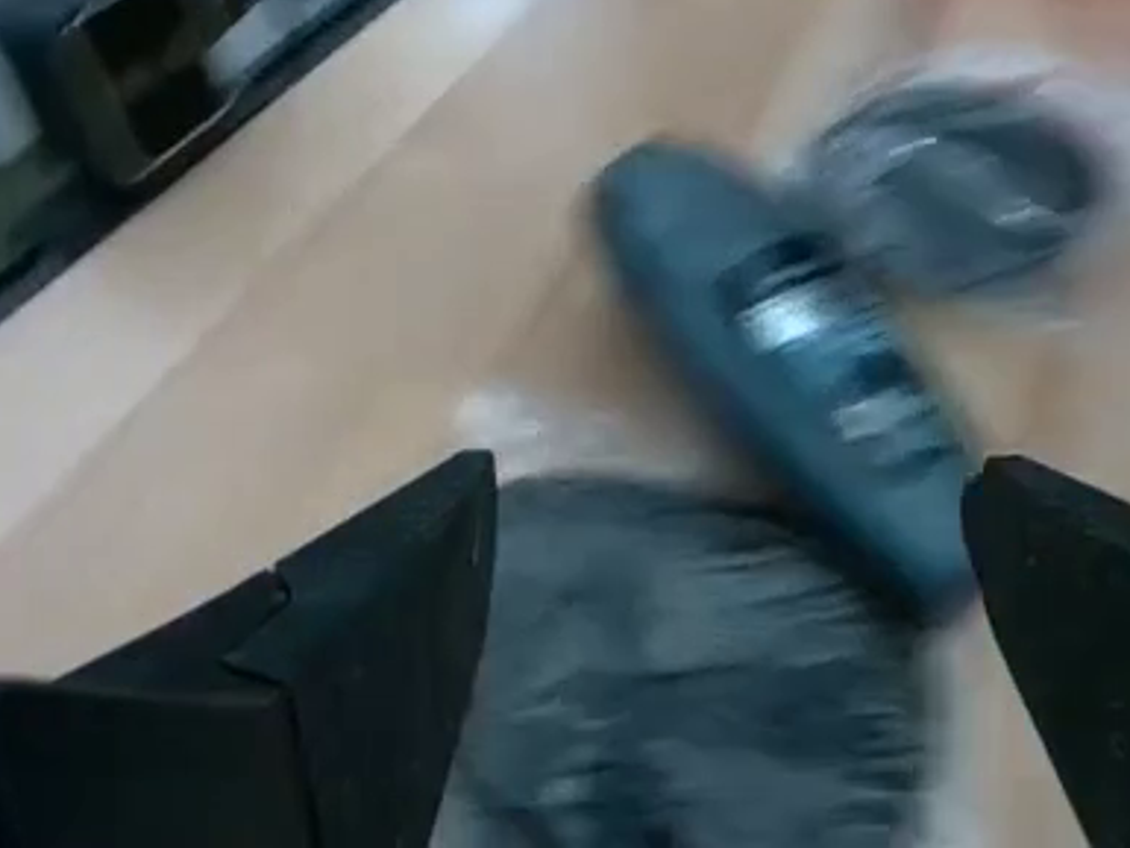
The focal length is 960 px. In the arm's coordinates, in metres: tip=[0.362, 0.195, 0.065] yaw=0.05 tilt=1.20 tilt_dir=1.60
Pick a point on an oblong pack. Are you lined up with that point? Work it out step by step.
Oblong pack: at (779, 365)
Where the gripper would land, going straight down: (692, 720)
Offset right in the image: about 0.016 m
Offset up in the image: about 0.054 m
Image right, in the arm's axes = (cos(yaw), sin(yaw)) = (cos(0.05), sin(0.05)) = (0.999, 0.050)
Image up, in the arm's axes = (-sin(yaw), cos(yaw)) = (-0.050, 0.999)
Move = offset right * image right + offset up * image up = 0.016 * (0.999, 0.050) + 0.054 * (-0.050, 0.999) = (0.013, 0.055) m
Goal = tip + move = (0.362, 0.195) + (0.013, 0.055) = (0.375, 0.250) m
Distance to move = sqrt(0.013^2 + 0.055^2) = 0.057 m
Lined up (within 0.02 m)? 0.057 >= 0.02, so no
